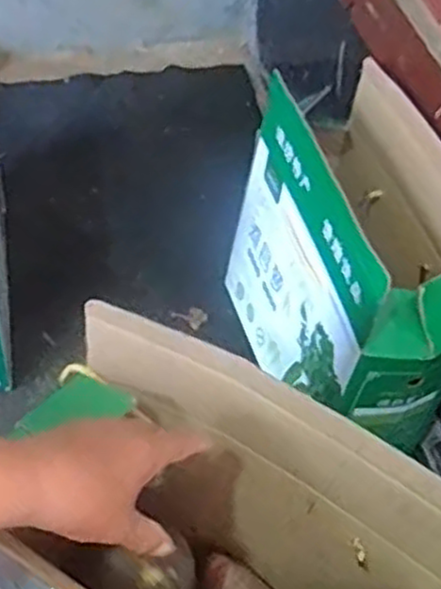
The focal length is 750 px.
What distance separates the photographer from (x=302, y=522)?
1.851ft

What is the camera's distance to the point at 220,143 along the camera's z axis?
1270 millimetres

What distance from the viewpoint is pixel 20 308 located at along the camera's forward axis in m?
1.098

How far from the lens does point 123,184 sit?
1.228m

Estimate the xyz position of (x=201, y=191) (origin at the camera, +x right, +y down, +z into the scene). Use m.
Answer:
(-0.033, -0.160, 1.219)

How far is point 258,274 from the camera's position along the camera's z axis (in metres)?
0.996

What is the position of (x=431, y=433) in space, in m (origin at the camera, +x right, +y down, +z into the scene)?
(0.266, 0.179, 0.964)

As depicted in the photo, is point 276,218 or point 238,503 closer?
point 238,503

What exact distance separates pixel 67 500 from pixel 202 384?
169 mm

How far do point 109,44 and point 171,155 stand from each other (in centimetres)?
30.7

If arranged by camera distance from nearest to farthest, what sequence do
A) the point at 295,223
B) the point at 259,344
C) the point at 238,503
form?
the point at 238,503
the point at 295,223
the point at 259,344

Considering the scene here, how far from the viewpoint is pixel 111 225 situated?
3.879ft

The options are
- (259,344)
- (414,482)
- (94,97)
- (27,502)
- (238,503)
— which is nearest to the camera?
(27,502)

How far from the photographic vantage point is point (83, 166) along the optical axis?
4.079 ft

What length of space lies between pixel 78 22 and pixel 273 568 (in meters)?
1.065

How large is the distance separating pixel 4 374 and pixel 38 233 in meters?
0.300

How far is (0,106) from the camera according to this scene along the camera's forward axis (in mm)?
1281

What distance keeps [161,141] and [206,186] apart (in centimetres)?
12.7

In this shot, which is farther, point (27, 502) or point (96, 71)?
point (96, 71)

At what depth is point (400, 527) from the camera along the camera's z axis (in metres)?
0.492

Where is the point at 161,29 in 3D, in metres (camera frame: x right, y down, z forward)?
(-0.111, -0.480, 1.432)

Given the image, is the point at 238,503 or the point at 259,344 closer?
the point at 238,503

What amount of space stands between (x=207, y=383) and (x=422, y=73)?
0.521m
